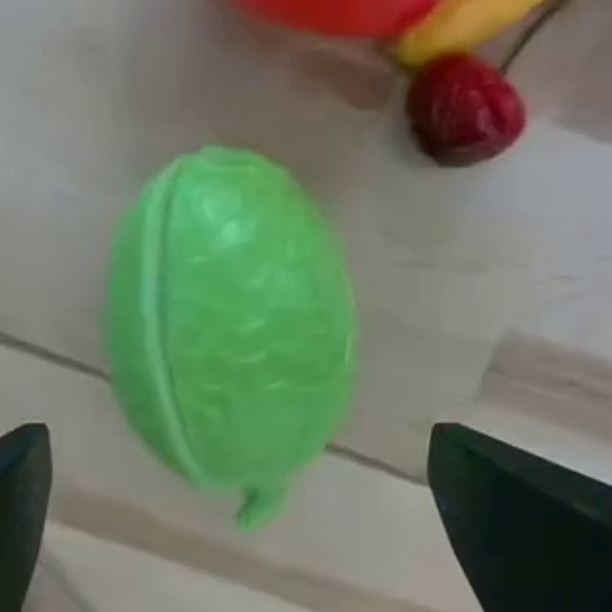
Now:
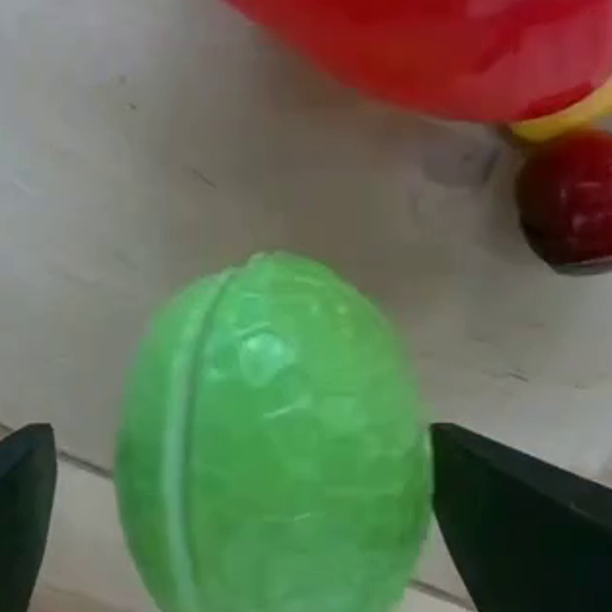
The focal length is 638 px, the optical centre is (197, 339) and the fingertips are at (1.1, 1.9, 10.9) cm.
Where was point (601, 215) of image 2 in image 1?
[468, 116]
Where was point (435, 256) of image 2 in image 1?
[347, 164]
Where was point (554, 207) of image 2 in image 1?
[433, 113]
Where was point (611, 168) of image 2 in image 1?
[469, 77]
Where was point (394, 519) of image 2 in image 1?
[328, 358]
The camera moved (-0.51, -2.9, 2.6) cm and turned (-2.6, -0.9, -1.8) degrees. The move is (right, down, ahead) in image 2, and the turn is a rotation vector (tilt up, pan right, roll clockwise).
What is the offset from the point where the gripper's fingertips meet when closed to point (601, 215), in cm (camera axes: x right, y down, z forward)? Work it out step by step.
Same point in image 1: (468, 116)
Lens distortion: small
Without the rotation = (468, 116) rotated by (2.6, 0.9, 1.8) degrees = (492, 90)
Shift in y = 90 - 215 = -125 px
Pixels from centre = 90 - 339 = -249 px
Depth = (focal length * move down - pixels from centre * move ahead) / shift = (638 * (-2.9) - (-249) * 2.6) / (-125) = (-1850.2 - (-647.4)) / (-125) = -1202.8 / (-125) = 9.6 cm
Right of the camera = (x - centre x) * depth / focal length = (601 - 197) * 9.6 / 638 = 6.1 cm
Down from the camera = (y - centre y) * depth / focal length = (215 - 339) * 9.6 / 638 = -1.9 cm
Offset = (right, down, depth) - fingertips = (6.1, -1.9, 9.6) - (1.1, 1.9, 10.9) = (5.0, -3.8, -1.3) cm
Would closing now pinch that exact spot? no
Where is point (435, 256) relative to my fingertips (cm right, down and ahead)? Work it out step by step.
Same point in image 1: (347, 164)
Lens distortion: small
Without the rotation = (347, 164) rotated by (2.6, 0.9, 1.8) degrees = (366, 137)
Shift in y = 137 - 256 = -119 px
Pixels from centre = 137 - 339 = -202 px
Depth = (focal length * move down - pixels from centre * move ahead) / shift = (638 * (-2.9) - (-202) * 2.6) / (-119) = (-1850.2 - (-525.2)) / (-119) = -1325 / (-119) = 11.1 cm
Right of the camera = (x - centre x) * depth / focal length = (435 - 197) * 11.1 / 638 = 4.1 cm
Down from the camera = (y - centre y) * depth / focal length = (256 - 339) * 11.1 / 638 = -1.4 cm
Offset = (right, down, depth) - fingertips = (4.1, -1.4, 11.1) - (1.1, 1.9, 10.9) = (3.0, -3.3, 0.2) cm
Would closing now pinch that exact spot? no
